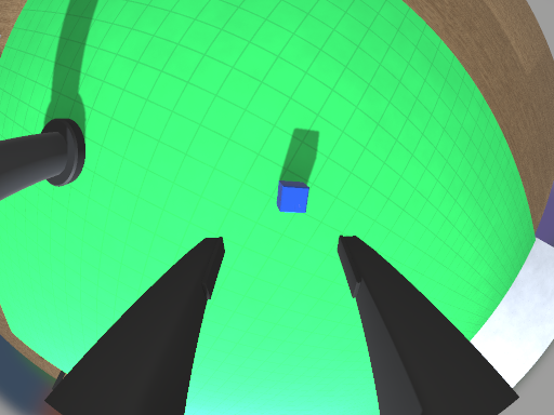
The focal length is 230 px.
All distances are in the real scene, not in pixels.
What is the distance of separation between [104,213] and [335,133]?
1.021 feet

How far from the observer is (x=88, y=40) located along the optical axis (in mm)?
158

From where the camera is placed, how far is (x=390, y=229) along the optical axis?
0.997 ft

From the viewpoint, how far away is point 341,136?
25.1 centimetres

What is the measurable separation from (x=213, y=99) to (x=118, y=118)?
119mm

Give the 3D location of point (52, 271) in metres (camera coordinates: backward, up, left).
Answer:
(-0.246, -0.115, 0.400)

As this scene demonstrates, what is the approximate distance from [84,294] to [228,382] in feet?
1.124

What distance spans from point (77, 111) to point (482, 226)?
74.2 centimetres

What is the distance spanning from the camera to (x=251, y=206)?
0.263 metres

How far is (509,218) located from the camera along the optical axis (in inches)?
14.61

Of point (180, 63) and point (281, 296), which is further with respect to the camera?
point (281, 296)

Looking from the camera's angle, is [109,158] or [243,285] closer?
[109,158]

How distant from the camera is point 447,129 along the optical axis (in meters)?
0.266

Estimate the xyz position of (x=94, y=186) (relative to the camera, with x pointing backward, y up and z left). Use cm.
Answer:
(-22.3, 2.7, 23.5)

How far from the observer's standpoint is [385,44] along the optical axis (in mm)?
217

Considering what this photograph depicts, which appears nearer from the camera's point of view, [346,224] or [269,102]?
[269,102]

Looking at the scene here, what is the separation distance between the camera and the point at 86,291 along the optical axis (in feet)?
0.876
